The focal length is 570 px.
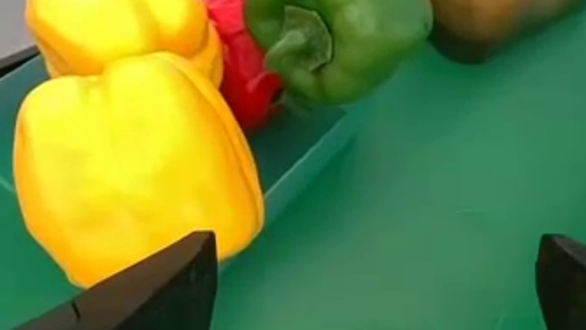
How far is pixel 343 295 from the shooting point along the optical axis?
11.56 inches

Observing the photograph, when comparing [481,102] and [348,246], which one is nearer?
[348,246]

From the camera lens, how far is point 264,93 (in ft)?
0.943

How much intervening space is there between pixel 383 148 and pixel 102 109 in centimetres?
20.1

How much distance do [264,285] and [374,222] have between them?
7.2 centimetres

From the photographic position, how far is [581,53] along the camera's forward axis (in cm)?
40.6

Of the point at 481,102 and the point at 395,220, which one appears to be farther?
the point at 481,102

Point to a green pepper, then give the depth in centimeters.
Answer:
(335, 7), 22.4 centimeters

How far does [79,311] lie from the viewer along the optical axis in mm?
72

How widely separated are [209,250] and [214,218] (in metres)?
0.080

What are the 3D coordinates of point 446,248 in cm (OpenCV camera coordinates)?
(8.6, 4.7, 31.3)

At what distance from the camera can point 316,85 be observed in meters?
0.247

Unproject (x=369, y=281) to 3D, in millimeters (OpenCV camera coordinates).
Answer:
(41, 62, 299)

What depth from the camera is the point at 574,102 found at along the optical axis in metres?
0.381

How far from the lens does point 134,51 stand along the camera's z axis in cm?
21.9

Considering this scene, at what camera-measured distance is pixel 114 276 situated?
0.275ft

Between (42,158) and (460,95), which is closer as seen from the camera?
(42,158)

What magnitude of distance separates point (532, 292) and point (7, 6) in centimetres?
144.8
